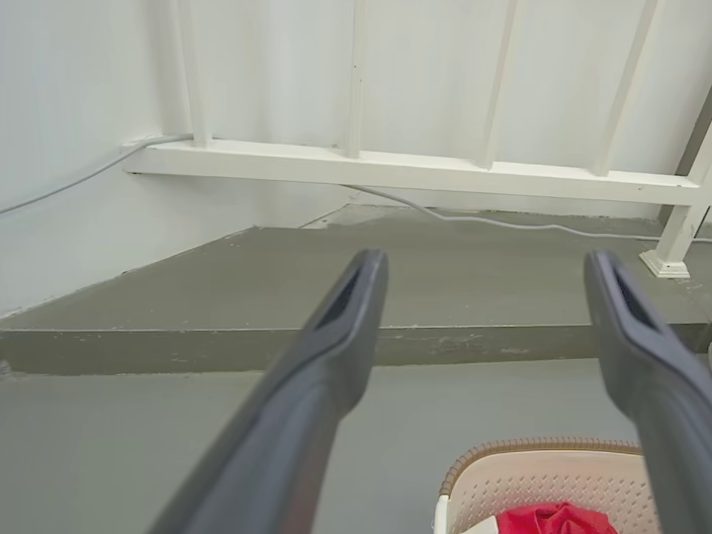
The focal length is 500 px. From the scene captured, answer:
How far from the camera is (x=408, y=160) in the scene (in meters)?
0.708

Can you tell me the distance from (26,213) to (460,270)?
1.883ft

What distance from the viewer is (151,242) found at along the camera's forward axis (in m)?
0.782

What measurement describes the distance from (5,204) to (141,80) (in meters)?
0.202

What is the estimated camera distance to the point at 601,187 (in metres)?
0.716

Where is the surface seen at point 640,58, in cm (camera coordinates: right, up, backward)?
(39.0, 29.2, -60.5)

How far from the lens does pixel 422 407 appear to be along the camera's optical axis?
2.245 feet

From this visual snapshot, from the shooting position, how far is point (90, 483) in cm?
60.7

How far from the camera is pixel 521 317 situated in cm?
72.4

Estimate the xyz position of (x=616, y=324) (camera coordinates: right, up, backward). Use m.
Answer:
(0.045, -0.010, -0.080)

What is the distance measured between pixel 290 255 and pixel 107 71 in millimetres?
347

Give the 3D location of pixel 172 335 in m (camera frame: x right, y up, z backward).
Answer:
(-0.228, -0.085, -0.692)

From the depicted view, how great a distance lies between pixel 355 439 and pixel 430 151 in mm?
566

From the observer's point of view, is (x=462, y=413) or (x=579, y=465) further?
(x=462, y=413)

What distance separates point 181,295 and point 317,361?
69.7cm

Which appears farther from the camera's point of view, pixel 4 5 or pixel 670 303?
pixel 670 303

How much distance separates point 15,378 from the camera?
28.27 inches

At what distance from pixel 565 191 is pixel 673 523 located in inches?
28.80

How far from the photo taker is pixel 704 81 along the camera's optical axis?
872 millimetres

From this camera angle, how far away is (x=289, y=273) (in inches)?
31.30
